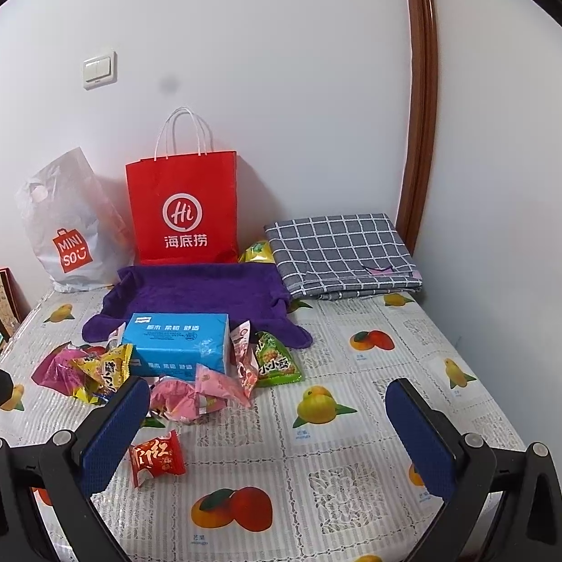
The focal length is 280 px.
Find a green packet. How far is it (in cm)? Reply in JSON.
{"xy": [276, 364], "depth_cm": 36.5}
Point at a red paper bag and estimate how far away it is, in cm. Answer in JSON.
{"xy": [183, 198], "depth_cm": 51.5}
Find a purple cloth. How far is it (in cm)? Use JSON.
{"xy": [251, 292], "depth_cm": 55.7}
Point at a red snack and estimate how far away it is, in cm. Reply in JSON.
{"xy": [155, 458], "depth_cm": 24.2}
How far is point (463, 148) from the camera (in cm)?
44.7
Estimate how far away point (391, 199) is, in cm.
68.6
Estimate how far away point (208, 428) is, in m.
0.30
